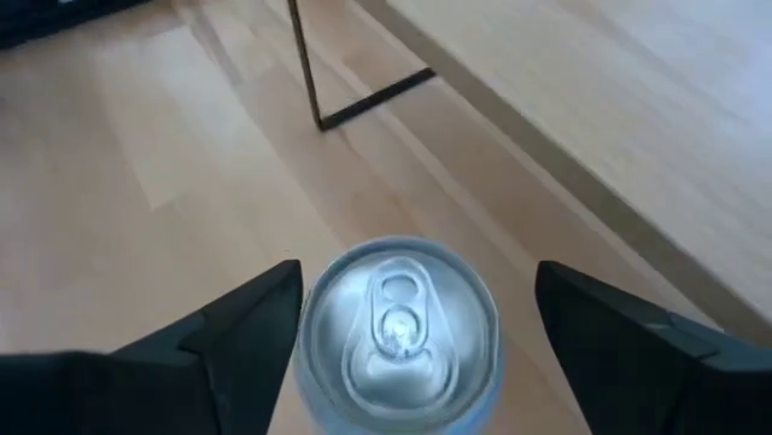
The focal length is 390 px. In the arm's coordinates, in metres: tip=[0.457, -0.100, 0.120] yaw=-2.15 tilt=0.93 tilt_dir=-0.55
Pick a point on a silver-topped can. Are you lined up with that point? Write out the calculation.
Silver-topped can: pixel (398, 326)
Spot straight below the gripper: (421, 288)
Offset right in the picture: about -0.007 m
Offset up in the picture: about -0.011 m
Picture right, in the arm's axes = (cos(yaw), sin(yaw)) = (cos(-2.15), sin(-2.15)) = (-0.547, -0.837)
Picture up, in the arm's axes = (-sin(yaw), cos(yaw)) = (0.837, -0.547)
Move = offset right * picture right + offset up * picture up = -0.007 * (-0.547, -0.837) + (-0.011) * (0.837, -0.547) = (-0.005, 0.012) m
Target = tip + move = (0.457, -0.100) + (-0.005, 0.012) = (0.452, -0.088) m
Distance to move = sqrt((-0.005)^2 + 0.012^2) = 0.013 m
Lined up (within 0.02 m)? 0.013 < 0.02, so yes
